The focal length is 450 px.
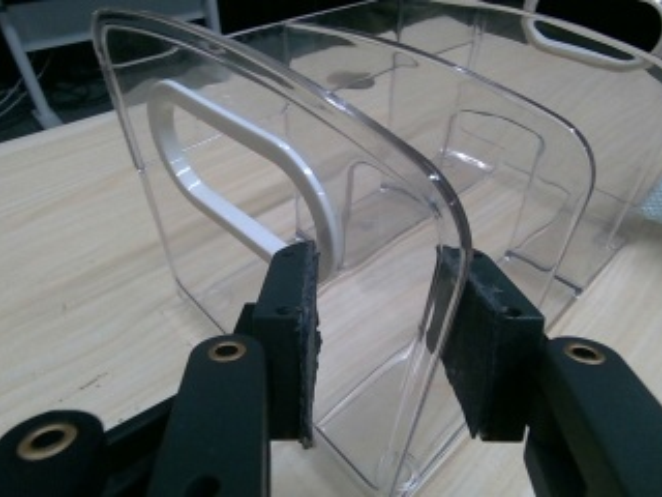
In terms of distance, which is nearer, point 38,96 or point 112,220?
point 112,220

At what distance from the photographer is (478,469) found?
0.590 feet

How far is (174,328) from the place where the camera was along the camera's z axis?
22.9 centimetres

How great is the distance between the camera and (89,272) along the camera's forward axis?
0.844 feet

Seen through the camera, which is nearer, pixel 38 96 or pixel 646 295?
pixel 646 295

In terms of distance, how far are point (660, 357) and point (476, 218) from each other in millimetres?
126

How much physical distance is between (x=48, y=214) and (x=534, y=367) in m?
0.315

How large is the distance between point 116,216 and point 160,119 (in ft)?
0.578

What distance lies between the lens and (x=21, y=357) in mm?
216

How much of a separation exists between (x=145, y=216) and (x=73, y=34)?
1.801 m

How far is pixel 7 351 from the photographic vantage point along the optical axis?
0.715 ft

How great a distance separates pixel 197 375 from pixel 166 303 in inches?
7.59

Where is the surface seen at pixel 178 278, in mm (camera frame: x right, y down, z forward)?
(-78, 15, 231)

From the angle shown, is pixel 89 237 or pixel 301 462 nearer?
pixel 301 462

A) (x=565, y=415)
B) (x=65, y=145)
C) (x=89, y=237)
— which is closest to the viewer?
(x=565, y=415)

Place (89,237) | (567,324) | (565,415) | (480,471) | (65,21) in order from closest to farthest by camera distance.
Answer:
(565,415) < (480,471) < (567,324) < (89,237) < (65,21)

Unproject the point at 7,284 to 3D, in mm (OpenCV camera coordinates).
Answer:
(-179, 20, 250)

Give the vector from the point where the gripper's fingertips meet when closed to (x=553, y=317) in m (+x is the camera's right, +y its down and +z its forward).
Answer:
(0.107, 0.029, 0.123)

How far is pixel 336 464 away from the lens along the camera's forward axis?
0.180m

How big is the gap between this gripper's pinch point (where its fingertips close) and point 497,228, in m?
0.198

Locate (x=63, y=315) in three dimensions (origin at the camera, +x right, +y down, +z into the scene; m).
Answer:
(-0.139, 0.035, 0.234)

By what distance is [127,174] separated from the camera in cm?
32.9

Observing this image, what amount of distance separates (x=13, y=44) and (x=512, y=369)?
1.982 meters

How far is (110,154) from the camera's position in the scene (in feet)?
1.148

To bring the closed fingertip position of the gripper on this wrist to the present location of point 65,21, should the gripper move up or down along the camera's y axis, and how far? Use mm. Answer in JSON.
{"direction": "up", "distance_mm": 839}

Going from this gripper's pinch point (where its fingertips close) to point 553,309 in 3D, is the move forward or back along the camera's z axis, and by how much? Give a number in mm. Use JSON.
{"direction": "forward", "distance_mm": 127}

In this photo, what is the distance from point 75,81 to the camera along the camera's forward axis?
2.019 m
